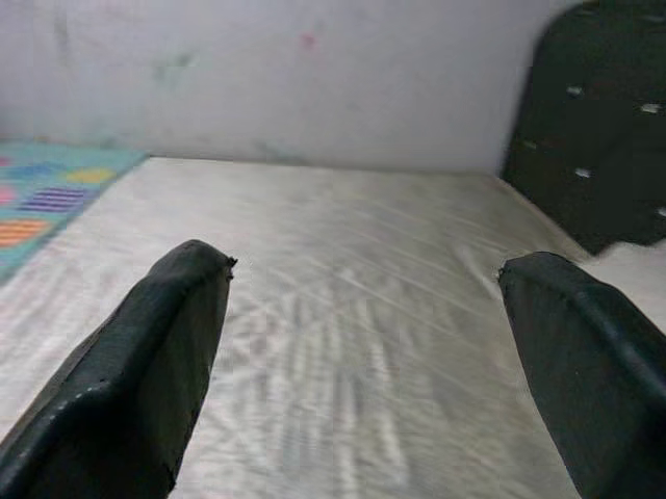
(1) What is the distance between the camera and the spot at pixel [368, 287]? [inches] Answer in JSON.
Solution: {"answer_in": 32.3}
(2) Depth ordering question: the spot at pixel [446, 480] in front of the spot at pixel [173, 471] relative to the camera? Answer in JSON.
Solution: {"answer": false}
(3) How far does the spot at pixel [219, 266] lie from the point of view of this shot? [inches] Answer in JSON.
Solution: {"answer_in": 3.5}
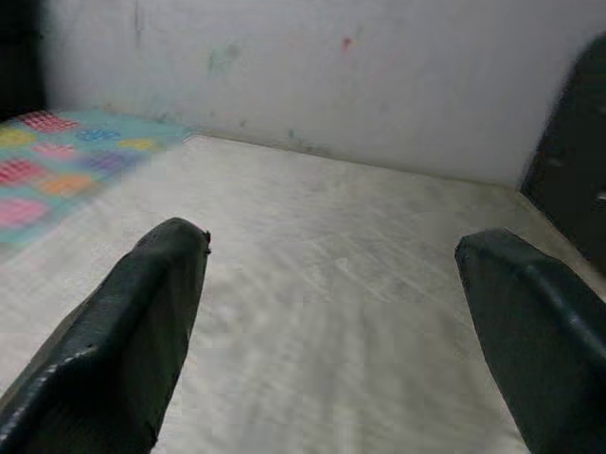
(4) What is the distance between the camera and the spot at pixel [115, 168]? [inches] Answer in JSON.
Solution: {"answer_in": 41.7}
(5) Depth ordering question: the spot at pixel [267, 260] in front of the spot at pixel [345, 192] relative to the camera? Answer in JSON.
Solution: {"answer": true}
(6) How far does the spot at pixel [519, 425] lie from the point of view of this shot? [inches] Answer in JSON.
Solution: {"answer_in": 3.1}
